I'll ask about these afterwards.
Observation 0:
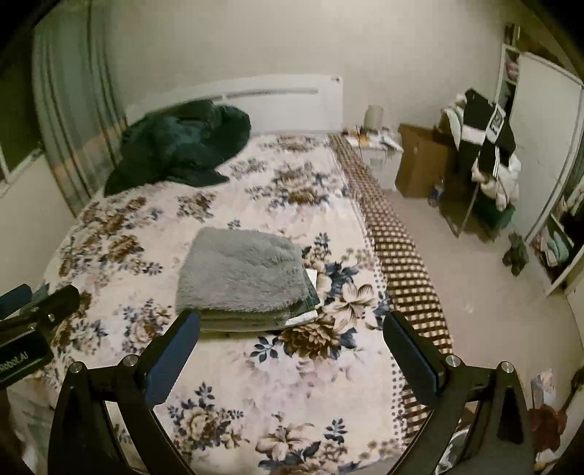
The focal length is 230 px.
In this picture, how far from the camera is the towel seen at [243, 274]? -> 0.55 m
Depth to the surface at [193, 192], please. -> 1.09 m
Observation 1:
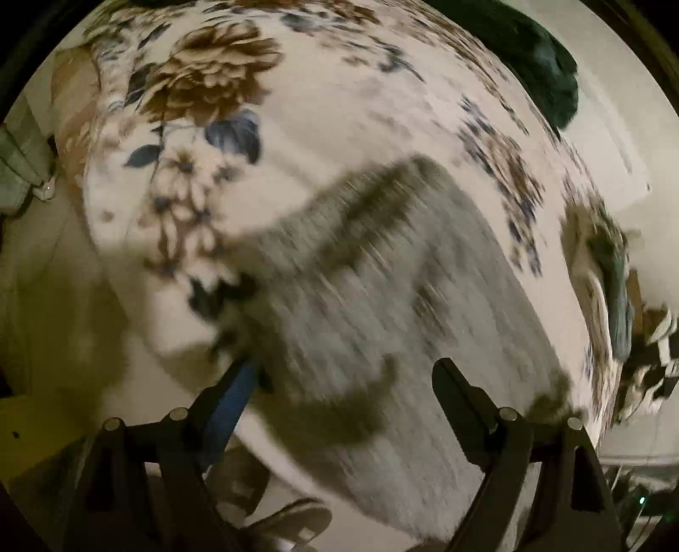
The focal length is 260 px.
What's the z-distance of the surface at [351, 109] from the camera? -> 0.19 m
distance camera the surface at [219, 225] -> 0.16 m
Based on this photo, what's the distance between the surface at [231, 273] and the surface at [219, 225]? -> 0.04 m
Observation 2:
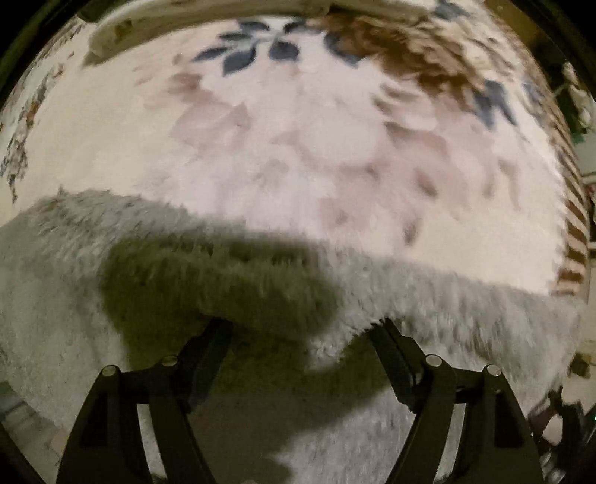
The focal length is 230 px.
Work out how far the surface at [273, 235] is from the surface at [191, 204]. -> 0.05 m
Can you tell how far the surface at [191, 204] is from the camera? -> 0.11 m
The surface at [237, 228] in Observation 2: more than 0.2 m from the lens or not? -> Nope
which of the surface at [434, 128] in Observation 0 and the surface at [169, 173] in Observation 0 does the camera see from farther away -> The surface at [434, 128] in Observation 0
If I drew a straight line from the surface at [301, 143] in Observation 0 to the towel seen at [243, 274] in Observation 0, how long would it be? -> 1.28 m
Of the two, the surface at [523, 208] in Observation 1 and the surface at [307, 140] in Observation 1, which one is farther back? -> The surface at [523, 208] in Observation 1
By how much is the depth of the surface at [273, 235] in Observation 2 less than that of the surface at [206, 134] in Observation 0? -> 1.20 m
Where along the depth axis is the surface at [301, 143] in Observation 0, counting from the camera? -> 1.51 m
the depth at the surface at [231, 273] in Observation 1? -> 0.15 m
